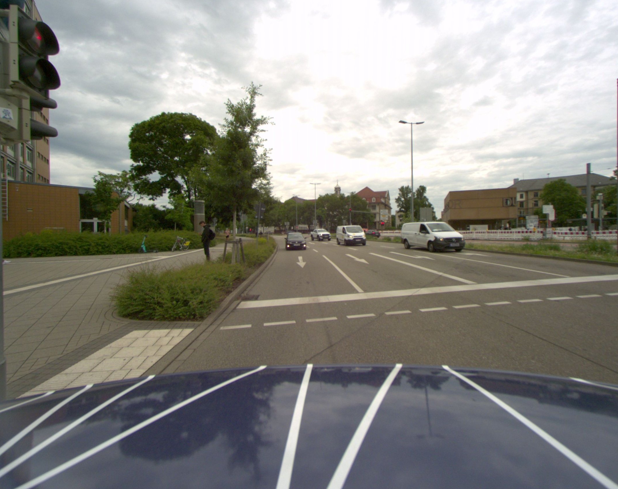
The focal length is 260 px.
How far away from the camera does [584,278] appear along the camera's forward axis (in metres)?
7.44

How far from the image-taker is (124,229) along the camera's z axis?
28063mm

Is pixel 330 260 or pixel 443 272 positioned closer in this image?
pixel 443 272

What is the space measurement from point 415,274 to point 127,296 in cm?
798

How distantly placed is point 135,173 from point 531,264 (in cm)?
5194

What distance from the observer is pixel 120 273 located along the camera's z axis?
9.79 meters

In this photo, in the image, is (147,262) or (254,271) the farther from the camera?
(147,262)

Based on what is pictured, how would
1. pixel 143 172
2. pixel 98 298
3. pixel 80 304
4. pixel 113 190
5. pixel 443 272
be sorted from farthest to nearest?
pixel 143 172 > pixel 113 190 > pixel 443 272 > pixel 98 298 > pixel 80 304

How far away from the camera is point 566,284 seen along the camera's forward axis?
266 inches

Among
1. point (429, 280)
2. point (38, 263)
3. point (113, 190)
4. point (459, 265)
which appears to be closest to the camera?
point (429, 280)

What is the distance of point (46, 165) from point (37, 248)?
149 ft

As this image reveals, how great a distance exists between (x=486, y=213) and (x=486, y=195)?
9.06 feet

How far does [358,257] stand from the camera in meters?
14.8

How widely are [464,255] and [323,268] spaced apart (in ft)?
25.4

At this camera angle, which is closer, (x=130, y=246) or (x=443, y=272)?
(x=443, y=272)

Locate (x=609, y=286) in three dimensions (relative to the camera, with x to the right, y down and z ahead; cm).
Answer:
(736, 101, 644)

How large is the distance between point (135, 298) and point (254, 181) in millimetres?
5745

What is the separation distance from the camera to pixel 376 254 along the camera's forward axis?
15.8m

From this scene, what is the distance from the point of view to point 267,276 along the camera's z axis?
9868 mm

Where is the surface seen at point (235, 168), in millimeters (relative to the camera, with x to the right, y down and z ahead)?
(-2582, -2699, 9200)

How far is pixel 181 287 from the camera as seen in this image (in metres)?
5.67

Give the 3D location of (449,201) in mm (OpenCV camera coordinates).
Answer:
(23389, -7141, 43121)

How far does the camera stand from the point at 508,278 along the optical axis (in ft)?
25.1
